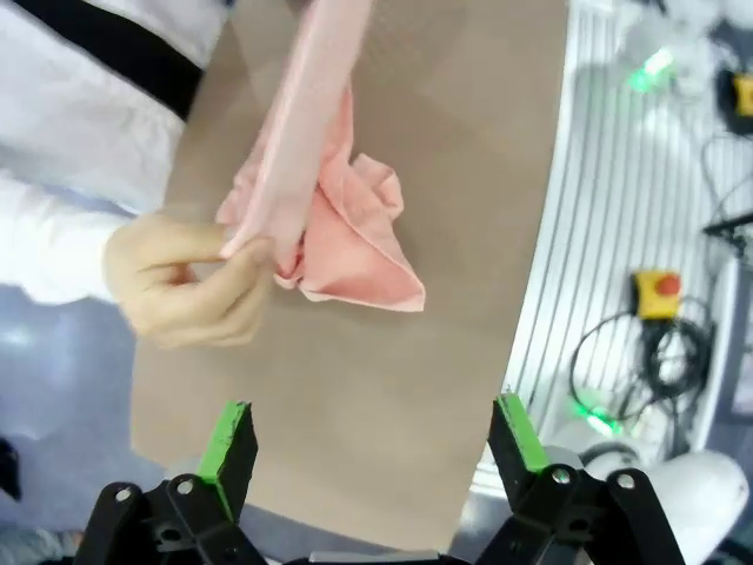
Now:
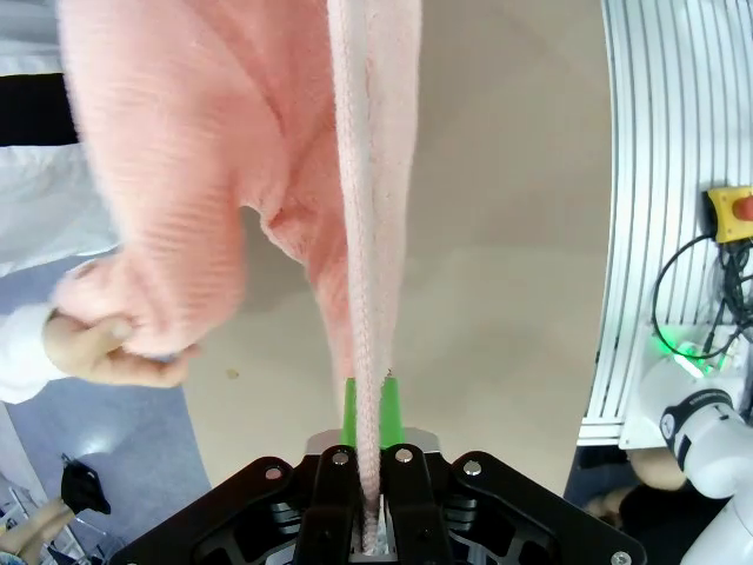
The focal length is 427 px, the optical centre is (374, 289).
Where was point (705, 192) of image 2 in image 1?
[633, 275]
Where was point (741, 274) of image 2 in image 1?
[662, 354]
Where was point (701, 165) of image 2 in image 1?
[632, 254]
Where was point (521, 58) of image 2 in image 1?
[483, 130]
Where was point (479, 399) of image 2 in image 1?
[395, 402]
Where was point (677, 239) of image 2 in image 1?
[601, 313]
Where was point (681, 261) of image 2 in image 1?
[604, 333]
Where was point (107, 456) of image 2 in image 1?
[33, 442]
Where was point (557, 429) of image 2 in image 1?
[462, 448]
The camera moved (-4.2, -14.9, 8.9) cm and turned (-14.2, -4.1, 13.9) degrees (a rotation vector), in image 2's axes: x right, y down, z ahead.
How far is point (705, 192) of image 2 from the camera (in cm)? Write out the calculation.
Match in image 1: (633, 275)
Lens distortion: too large to triangulate
Estimated depth ≈ 51.5 cm
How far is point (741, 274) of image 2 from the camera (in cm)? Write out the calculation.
Match in image 1: (662, 354)
Lens distortion: too large to triangulate
Estimated depth ≈ 51.5 cm
